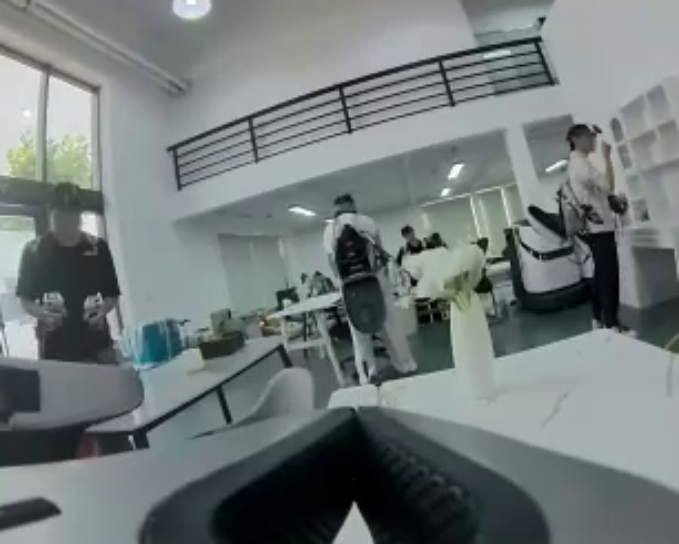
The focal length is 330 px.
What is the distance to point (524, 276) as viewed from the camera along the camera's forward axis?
353.1 centimetres

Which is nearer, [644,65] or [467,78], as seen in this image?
[644,65]

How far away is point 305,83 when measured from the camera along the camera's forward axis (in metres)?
4.823

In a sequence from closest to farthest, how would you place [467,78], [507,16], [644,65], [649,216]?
1. [644,65]
2. [649,216]
3. [467,78]
4. [507,16]

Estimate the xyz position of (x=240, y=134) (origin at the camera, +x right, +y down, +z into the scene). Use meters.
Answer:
(-1.651, -2.256, 5.145)

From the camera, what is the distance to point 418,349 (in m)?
3.458

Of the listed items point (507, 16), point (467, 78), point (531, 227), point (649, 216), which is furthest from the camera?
point (507, 16)

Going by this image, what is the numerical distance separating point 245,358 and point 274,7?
594.7 centimetres

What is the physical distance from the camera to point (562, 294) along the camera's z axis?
3.223 m

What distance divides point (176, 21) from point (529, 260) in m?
6.865

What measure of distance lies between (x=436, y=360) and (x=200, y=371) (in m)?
2.207

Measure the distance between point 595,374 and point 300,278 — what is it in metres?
7.966

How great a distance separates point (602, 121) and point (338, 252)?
11.012 ft

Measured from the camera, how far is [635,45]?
1961 millimetres

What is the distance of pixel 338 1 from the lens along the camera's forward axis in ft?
14.766

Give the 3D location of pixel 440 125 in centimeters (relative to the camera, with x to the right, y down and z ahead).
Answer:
(138.2, -200.6, 420.2)

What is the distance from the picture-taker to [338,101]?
4695 millimetres

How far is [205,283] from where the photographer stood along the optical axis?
19.677ft

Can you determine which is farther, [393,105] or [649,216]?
[393,105]

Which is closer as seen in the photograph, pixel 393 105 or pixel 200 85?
pixel 393 105

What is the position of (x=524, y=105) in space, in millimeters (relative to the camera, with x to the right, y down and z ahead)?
(2527, -2254, 3855)

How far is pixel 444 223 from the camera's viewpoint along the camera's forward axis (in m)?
8.127

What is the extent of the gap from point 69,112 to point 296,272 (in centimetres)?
587.5
